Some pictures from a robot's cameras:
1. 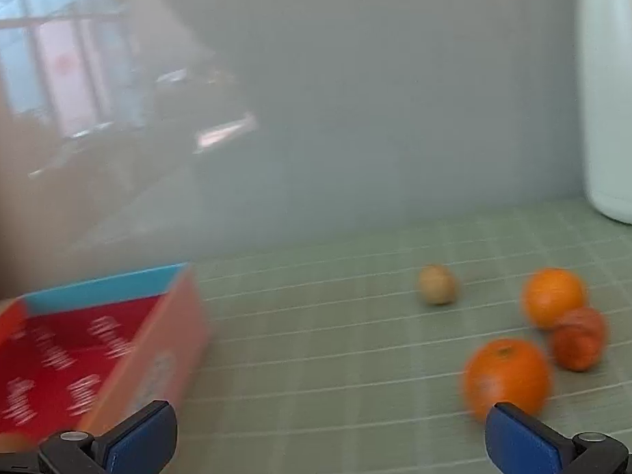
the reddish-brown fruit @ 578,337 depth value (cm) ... 23.9
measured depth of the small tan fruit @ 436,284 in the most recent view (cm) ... 33.4
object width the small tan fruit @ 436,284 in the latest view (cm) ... 2.9
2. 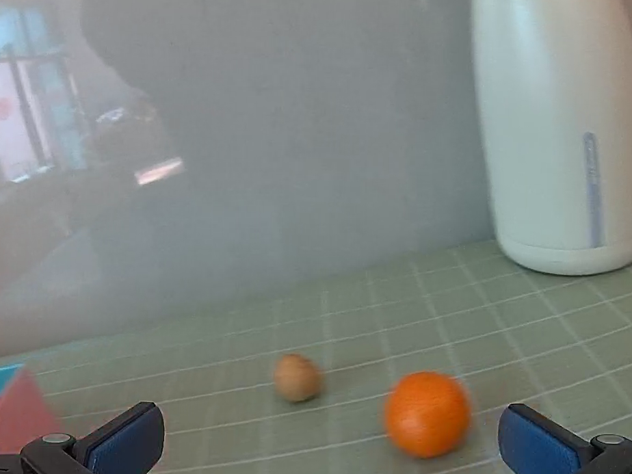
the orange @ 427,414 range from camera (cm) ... 21.5
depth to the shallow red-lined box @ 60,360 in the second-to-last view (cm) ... 37.7
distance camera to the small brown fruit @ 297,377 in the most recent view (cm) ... 27.8
